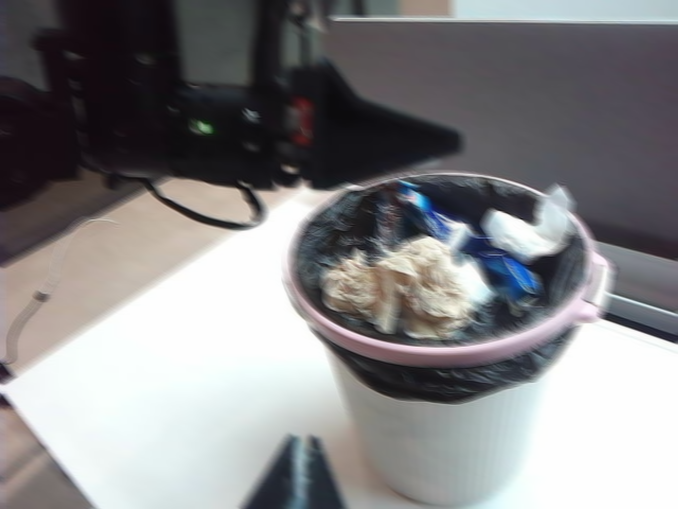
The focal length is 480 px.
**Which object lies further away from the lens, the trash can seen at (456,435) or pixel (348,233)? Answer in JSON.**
{"estimate": "pixel (348,233)"}

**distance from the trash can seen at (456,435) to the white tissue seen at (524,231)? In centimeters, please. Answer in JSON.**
{"estimate_cm": 17.4}

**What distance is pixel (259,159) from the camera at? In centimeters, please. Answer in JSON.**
{"estimate_cm": 26.1}

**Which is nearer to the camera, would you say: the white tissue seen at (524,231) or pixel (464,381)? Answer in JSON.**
{"estimate": "pixel (464,381)"}

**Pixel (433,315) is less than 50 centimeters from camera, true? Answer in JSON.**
{"estimate": true}

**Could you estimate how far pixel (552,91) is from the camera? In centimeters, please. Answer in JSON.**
{"estimate_cm": 65.7}

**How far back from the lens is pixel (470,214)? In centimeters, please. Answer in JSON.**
{"estimate_cm": 47.9}

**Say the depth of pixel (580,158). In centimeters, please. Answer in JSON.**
{"estimate_cm": 68.3}

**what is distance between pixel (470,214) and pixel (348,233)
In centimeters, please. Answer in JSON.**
{"estimate_cm": 12.4}

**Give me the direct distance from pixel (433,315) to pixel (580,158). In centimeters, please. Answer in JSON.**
{"estimate_cm": 47.3}

